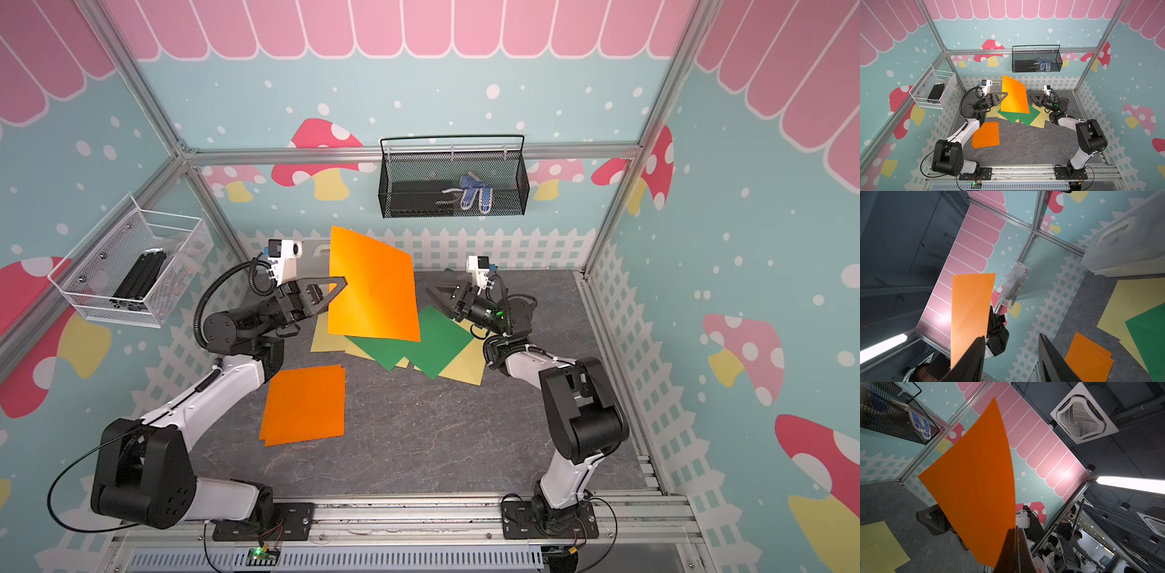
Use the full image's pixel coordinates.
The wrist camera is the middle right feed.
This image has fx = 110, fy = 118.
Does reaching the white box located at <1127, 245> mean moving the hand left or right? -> Easy: right.
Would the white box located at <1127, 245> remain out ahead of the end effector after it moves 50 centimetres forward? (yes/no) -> no
